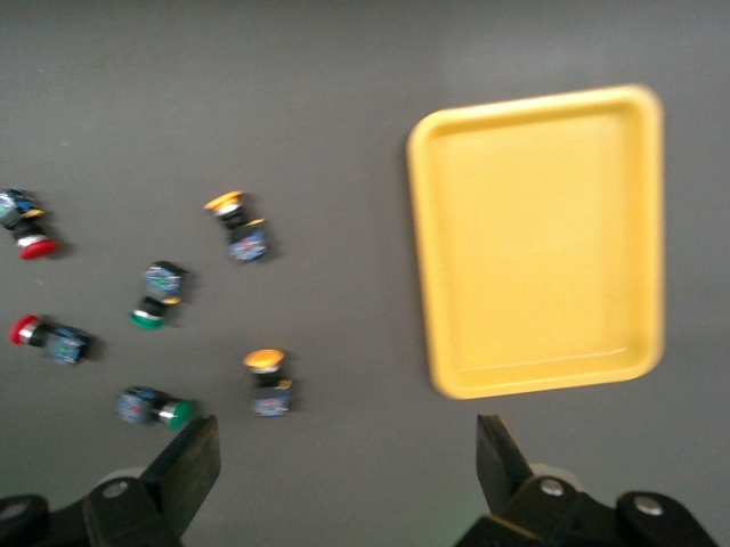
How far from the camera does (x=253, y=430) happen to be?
0.584 meters

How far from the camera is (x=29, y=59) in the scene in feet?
1.625

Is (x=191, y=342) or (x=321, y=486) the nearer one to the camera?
(x=191, y=342)

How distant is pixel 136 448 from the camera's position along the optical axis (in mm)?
594

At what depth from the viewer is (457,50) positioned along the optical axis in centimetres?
48.0

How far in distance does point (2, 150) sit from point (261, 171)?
30.9 centimetres

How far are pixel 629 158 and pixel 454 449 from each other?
0.413 meters

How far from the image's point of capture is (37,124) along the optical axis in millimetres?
510

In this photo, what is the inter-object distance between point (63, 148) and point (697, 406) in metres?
0.843

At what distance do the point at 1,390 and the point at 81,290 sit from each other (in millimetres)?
187

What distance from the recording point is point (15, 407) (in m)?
0.585

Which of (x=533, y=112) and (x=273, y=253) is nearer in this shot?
(x=533, y=112)

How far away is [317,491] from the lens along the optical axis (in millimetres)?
601

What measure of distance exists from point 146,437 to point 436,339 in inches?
16.15

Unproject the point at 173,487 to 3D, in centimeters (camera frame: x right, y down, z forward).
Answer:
(-5.3, 5.8, 11.9)

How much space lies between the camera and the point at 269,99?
496 millimetres

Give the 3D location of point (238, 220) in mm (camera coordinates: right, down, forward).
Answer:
(-147, -62, 501)

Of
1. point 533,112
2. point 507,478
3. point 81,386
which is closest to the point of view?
point 507,478

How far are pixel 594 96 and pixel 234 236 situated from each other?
420 mm

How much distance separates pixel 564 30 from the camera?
1.549ft

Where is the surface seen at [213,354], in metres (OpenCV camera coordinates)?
(-0.197, 0.102, 0.563)

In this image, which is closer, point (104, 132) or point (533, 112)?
point (533, 112)

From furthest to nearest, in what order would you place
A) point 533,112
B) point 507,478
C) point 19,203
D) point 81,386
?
1. point 81,386
2. point 19,203
3. point 533,112
4. point 507,478
